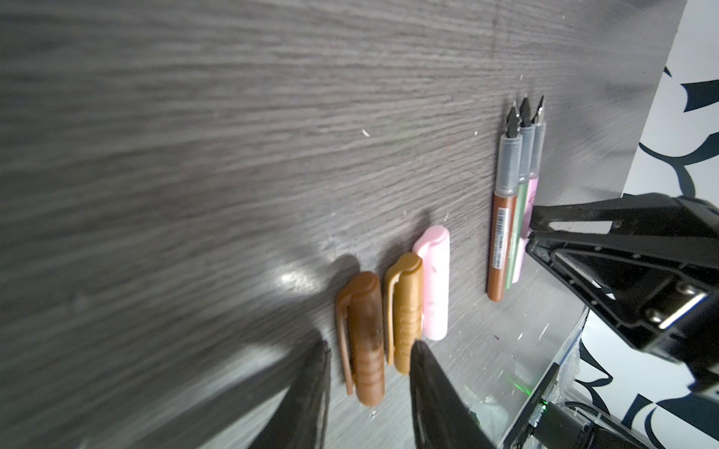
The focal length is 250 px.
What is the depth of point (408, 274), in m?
0.102
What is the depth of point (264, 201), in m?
0.068
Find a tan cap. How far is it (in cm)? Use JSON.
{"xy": [405, 311], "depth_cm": 10.7}
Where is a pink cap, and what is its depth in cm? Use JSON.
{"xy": [434, 283], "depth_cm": 11.5}
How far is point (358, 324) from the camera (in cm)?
9.3
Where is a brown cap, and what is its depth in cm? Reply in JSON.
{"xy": [364, 311], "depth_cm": 9.1}
